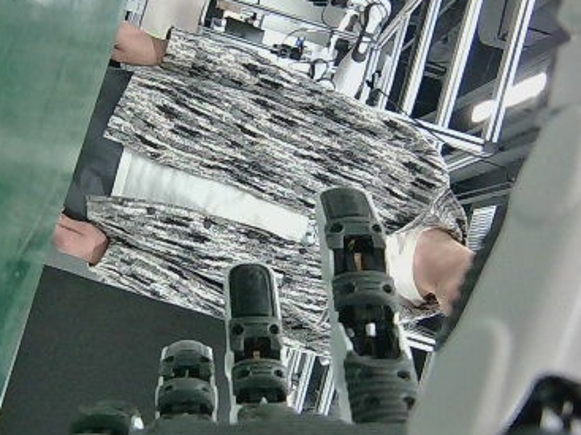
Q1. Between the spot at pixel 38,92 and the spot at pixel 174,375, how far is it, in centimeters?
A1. Roughly 10.3 centimeters.

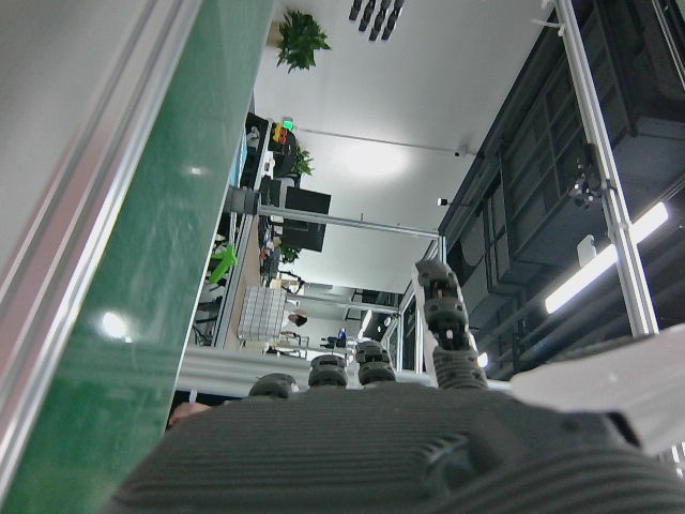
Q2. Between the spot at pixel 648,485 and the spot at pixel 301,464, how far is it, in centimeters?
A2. Roughly 6.1 centimeters.

